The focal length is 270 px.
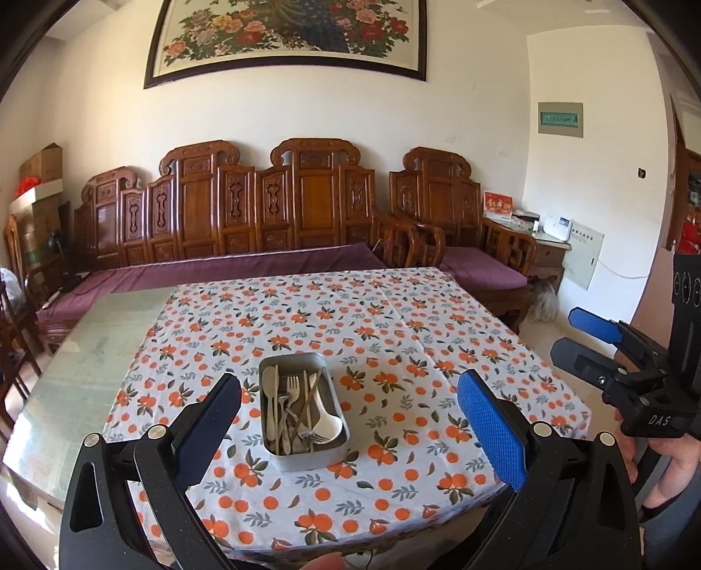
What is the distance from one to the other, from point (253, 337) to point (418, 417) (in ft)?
1.342

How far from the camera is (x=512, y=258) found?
4.771ft

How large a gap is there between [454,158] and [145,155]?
2.040 metres

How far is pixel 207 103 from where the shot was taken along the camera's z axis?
1.122 meters

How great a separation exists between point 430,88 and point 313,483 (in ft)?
6.714

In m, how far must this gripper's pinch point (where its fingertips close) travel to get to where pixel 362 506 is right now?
0.296

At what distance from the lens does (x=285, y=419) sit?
40.2cm

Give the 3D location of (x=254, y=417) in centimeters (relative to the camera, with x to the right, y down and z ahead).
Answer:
(-16.6, 20.6, 41.4)

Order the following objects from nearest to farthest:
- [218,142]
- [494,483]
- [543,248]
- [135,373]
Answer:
[494,483], [135,373], [218,142], [543,248]

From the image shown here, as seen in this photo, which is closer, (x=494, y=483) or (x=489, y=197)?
(x=494, y=483)

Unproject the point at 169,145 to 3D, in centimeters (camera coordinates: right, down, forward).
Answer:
(-110.6, -93.6, 117.3)

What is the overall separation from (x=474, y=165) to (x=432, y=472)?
77.76 inches

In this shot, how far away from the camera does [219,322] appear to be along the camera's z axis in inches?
25.81

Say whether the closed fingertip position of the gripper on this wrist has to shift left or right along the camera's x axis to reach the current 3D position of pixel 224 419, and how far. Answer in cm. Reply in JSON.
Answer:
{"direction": "left", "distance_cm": 5.1}

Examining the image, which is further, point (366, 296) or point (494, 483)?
point (366, 296)

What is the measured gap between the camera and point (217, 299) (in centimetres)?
76.0

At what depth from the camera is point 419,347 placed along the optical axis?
0.609 metres

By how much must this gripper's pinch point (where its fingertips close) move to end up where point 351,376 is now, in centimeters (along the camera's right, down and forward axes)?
(0.3, 12.1, 39.0)

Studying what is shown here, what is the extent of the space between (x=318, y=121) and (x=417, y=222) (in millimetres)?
860

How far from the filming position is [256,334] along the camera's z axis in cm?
62.4

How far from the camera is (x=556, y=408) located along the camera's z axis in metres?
0.416

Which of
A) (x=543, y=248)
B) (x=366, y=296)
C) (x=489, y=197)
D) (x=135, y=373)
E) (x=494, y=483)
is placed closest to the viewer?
(x=494, y=483)

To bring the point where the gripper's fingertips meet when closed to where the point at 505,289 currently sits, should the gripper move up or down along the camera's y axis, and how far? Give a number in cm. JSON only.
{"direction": "up", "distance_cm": 8.1}

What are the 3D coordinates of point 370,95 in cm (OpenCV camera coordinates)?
(12.9, -125.6, 132.6)

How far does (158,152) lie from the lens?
117.1 centimetres

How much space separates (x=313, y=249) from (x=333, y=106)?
2.943ft

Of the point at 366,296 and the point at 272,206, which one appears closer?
the point at 366,296
